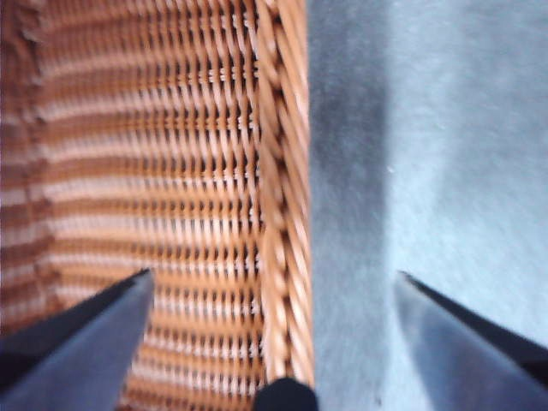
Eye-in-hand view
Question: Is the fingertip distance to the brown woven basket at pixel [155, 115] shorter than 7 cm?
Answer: no

